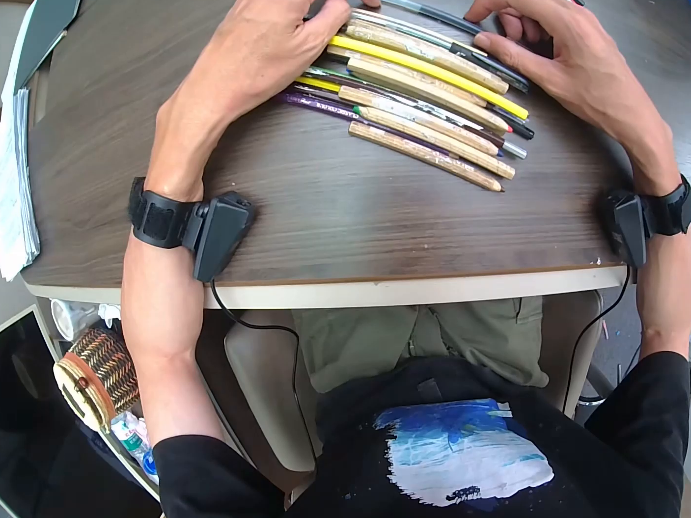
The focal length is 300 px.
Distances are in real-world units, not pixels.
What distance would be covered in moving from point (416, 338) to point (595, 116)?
34.9cm

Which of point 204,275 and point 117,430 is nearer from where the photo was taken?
point 204,275

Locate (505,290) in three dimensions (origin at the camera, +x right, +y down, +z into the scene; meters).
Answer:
(0.137, 0.026, 0.233)

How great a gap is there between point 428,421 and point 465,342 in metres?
0.144

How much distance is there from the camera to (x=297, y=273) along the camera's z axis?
244 mm

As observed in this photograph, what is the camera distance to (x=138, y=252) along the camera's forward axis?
7.56 inches

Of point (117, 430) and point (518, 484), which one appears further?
point (117, 430)

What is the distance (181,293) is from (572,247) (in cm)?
32.7

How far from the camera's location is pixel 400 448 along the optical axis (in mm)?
238

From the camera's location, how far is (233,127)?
0.216m

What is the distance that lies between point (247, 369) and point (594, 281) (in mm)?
476

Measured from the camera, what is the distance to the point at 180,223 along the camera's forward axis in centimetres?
19.2

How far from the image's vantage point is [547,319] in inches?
14.95

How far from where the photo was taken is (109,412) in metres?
0.367

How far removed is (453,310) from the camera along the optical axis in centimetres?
38.7

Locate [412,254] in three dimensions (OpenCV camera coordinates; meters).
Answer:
(0.051, -0.004, 0.225)

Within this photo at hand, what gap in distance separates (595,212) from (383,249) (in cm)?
19.1

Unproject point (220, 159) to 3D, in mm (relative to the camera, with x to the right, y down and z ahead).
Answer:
(-104, -83, 226)

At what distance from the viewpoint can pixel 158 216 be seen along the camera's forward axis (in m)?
0.175

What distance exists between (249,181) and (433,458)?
11.43 inches
